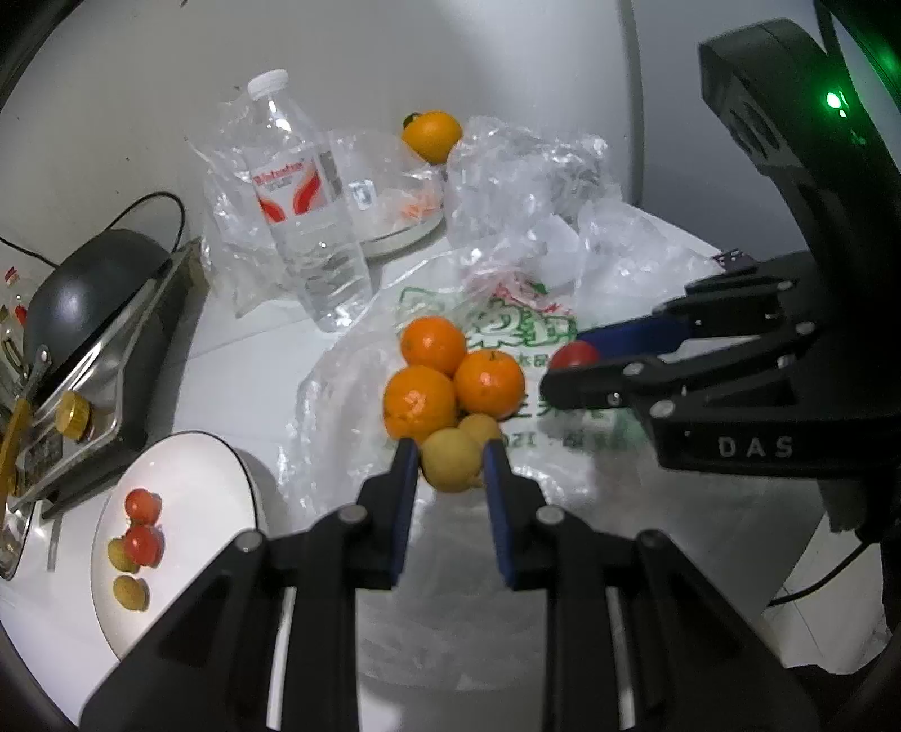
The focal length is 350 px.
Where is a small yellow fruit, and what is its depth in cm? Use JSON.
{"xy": [451, 456], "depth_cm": 11.7}
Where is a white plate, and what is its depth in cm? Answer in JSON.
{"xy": [204, 486], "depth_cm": 17.8}
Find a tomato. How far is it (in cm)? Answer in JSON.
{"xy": [574, 354], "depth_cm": 14.7}
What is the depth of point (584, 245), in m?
0.23
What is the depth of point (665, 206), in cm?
48.6
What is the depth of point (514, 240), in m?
0.22
